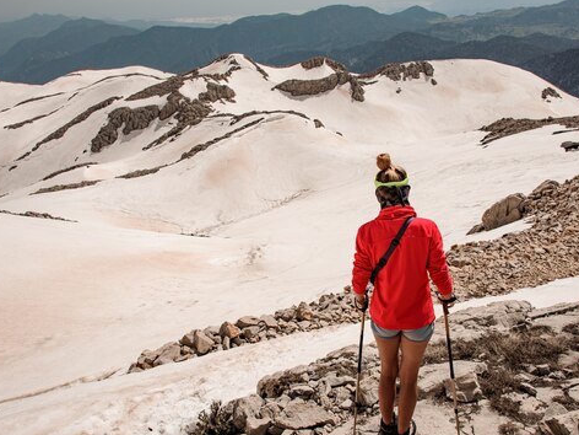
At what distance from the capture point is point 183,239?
22.0 m

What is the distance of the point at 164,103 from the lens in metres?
67.3

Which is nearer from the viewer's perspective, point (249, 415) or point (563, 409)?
point (563, 409)

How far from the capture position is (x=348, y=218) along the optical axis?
1034 inches

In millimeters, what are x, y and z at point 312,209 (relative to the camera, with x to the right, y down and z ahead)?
(1504, -517, 30141)

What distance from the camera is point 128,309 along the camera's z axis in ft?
48.6

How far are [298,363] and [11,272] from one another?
12.1 m

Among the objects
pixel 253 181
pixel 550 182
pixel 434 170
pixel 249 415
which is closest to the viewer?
pixel 249 415

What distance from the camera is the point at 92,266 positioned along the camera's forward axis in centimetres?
1736

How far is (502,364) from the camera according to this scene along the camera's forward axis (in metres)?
6.75

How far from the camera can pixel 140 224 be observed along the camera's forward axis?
3416 centimetres

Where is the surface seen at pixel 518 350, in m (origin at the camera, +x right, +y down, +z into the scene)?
(3.56, 2.07, 6.95)

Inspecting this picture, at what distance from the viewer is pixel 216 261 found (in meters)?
19.0

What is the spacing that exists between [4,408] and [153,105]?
64202 mm

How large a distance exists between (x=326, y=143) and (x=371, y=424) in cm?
4109

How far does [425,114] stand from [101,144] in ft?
169

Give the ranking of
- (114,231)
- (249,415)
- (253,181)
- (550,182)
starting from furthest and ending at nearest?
1. (253,181)
2. (114,231)
3. (550,182)
4. (249,415)

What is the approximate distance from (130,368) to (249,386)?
12.5 feet

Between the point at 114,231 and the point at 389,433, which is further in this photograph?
the point at 114,231

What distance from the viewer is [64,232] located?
20.5 metres

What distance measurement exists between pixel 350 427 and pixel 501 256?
8.85 metres

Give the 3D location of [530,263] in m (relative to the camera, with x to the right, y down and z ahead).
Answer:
(6.56, 1.25, 12.19)
